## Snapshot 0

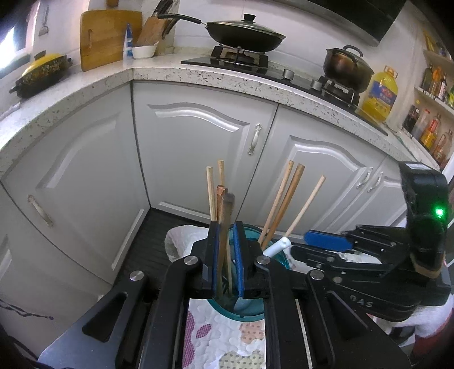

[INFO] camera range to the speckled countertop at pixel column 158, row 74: 381 mm.
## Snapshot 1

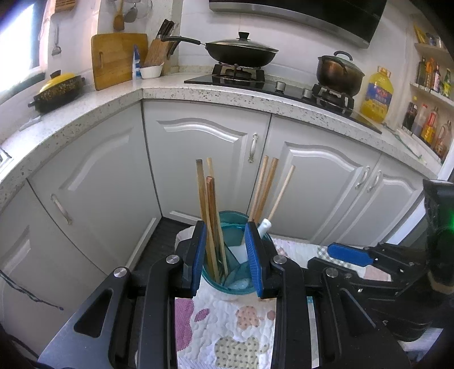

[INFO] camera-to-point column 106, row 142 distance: 421 mm.
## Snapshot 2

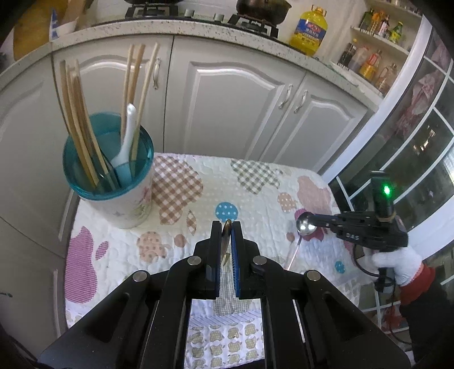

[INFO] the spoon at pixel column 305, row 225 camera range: 291 mm.
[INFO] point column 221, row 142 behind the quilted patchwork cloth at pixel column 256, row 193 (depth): 366 mm.
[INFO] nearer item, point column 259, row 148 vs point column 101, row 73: Point column 101, row 73.
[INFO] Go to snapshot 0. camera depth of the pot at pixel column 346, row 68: 427 mm.
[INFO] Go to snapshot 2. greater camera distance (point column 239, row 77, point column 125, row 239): Point column 239, row 77.
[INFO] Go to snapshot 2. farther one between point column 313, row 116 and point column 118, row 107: Point column 313, row 116.
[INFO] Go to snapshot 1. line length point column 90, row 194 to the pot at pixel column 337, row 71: 971 mm.
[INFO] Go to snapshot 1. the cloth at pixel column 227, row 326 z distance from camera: 238 mm.
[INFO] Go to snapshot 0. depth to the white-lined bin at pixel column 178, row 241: 466 mm.
